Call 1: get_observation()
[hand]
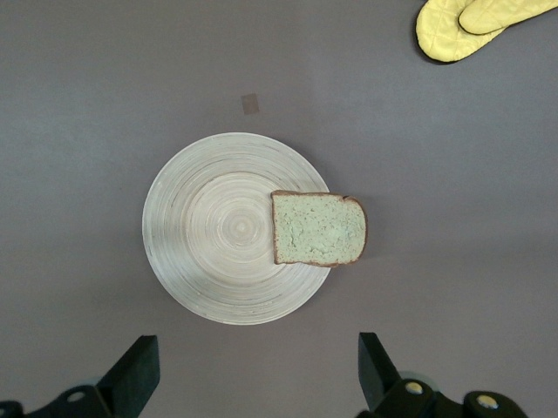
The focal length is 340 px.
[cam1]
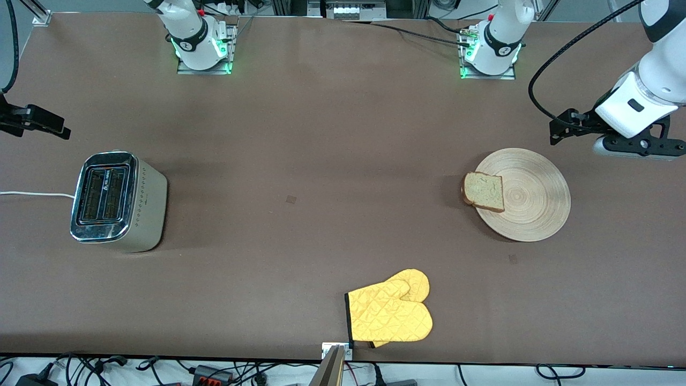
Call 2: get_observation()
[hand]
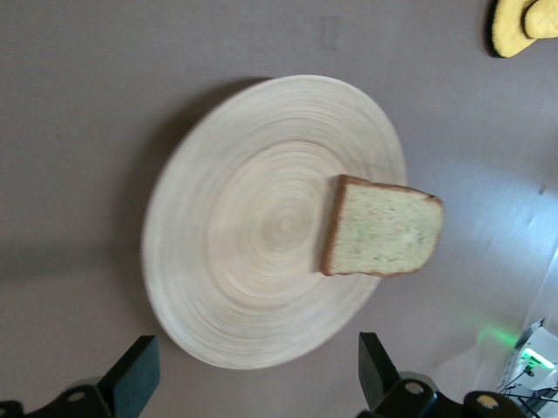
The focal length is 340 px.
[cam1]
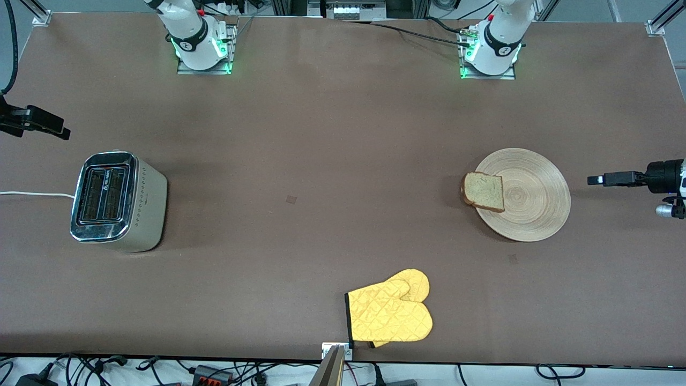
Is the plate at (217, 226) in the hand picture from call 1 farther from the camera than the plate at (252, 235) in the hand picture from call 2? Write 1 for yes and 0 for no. 1
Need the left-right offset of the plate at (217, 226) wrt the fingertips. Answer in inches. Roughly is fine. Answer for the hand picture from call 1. left 4 in
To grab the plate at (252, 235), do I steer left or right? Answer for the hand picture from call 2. left
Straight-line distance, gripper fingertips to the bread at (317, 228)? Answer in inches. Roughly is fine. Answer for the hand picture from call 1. about 14 in
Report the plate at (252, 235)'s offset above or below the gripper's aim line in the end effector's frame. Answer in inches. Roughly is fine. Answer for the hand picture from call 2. up 1 in
